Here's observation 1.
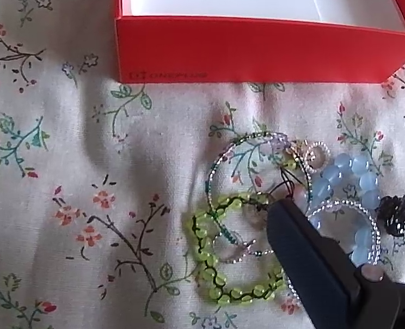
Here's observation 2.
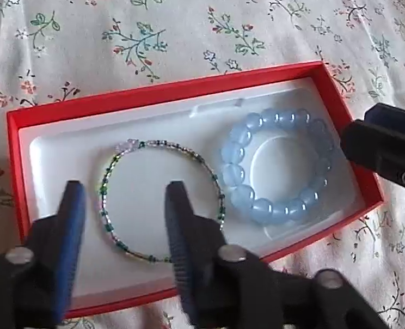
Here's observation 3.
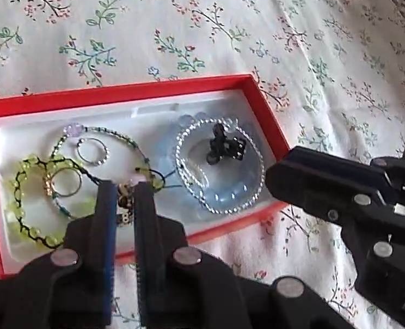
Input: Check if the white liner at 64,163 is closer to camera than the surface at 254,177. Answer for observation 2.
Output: yes
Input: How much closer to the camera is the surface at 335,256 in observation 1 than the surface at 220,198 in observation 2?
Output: 0.081 m
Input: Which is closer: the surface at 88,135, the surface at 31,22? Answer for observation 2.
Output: the surface at 88,135
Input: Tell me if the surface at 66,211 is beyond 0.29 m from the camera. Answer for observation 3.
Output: no
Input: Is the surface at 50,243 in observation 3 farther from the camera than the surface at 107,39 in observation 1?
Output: no
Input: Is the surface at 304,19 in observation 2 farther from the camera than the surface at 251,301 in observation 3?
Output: yes
